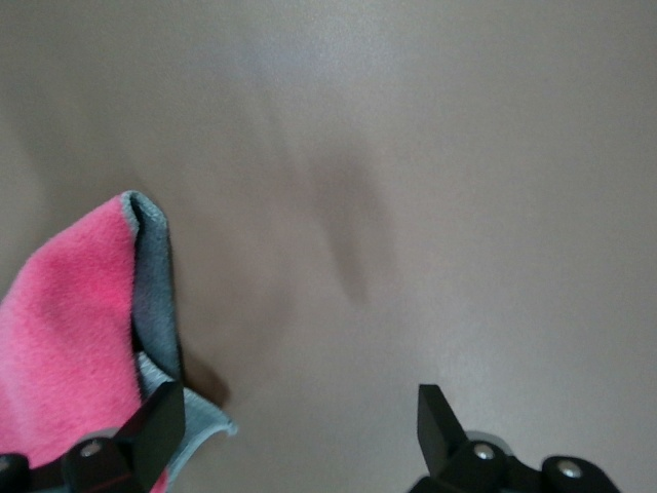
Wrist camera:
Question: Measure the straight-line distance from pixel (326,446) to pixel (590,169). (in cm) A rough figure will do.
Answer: It comes to 19 cm.

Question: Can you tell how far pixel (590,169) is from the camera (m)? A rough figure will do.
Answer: Estimated at 0.19 m.

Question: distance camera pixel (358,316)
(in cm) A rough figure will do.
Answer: 20 cm from the camera.

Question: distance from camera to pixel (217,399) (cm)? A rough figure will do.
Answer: 21 cm from the camera.

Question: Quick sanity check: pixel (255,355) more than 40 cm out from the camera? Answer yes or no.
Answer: no

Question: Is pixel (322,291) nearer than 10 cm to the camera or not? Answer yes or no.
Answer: no

